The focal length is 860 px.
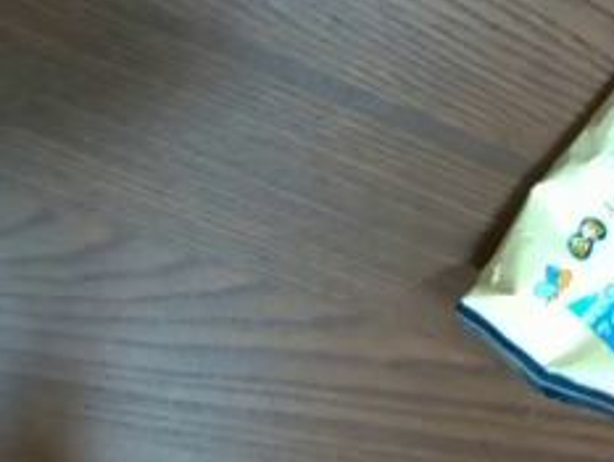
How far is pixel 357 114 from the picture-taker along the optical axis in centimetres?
34.6

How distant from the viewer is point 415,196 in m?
0.364

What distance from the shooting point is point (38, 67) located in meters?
0.318

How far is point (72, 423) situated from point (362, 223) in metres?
0.156

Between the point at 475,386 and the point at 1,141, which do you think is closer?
the point at 1,141

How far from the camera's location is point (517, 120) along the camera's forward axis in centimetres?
35.9

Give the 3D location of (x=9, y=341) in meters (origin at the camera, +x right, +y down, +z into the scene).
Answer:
(-0.126, 0.047, 0.359)

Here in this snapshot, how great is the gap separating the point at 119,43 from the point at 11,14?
1.62 inches

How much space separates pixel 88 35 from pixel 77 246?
8.7 cm

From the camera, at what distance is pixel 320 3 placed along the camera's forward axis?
32.6cm

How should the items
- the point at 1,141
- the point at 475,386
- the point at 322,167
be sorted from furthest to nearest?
the point at 475,386 → the point at 322,167 → the point at 1,141

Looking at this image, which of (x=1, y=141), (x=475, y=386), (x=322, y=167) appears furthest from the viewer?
(x=475, y=386)

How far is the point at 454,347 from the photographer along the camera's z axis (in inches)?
15.57

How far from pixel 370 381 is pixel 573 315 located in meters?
0.093

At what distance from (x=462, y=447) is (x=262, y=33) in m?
0.220

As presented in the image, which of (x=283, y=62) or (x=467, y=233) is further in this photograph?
(x=467, y=233)

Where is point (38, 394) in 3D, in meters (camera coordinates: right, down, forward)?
(-0.117, 0.071, 0.370)

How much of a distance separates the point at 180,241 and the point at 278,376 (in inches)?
3.10

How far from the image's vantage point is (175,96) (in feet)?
1.085

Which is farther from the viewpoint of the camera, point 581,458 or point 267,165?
point 581,458

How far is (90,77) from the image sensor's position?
323mm

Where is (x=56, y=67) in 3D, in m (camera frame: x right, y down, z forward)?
(-0.096, -0.062, 0.319)

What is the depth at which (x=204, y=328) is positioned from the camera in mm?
371
